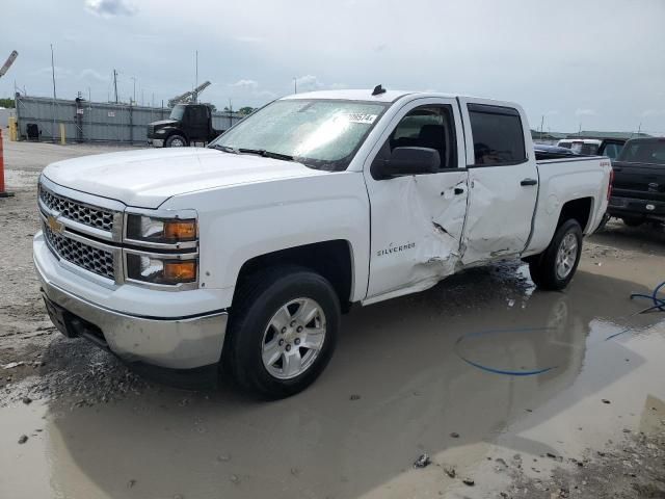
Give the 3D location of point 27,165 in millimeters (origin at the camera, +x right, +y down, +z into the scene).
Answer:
(-8471, -2323, 15758)

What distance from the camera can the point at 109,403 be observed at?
3.53 metres

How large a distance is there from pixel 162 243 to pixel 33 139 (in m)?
28.8

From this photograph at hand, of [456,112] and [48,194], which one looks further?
[456,112]

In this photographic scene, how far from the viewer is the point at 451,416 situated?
3664mm

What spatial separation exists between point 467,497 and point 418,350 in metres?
1.82

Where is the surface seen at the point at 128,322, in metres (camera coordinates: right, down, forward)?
(-1.07, 0.38, 2.97)

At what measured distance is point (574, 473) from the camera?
3131 mm

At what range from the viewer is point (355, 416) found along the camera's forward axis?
11.8 feet

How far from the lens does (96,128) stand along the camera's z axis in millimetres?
29750

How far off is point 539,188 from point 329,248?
2.77 metres

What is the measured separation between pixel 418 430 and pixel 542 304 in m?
3.29

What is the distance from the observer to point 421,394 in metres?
3.93

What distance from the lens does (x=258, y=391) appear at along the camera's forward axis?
3482 mm

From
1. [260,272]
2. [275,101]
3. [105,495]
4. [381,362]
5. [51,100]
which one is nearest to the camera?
[105,495]

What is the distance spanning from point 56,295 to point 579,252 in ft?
18.5

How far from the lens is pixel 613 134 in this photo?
21047 millimetres

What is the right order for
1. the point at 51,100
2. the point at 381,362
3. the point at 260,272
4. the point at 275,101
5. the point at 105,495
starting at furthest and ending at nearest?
the point at 51,100 > the point at 275,101 > the point at 381,362 > the point at 260,272 > the point at 105,495

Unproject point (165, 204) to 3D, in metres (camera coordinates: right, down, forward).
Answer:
(-0.85, -0.23, 2.90)

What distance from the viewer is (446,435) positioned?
344cm

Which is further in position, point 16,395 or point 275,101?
point 275,101

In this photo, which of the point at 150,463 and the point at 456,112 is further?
the point at 456,112

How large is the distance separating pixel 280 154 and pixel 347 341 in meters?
1.67
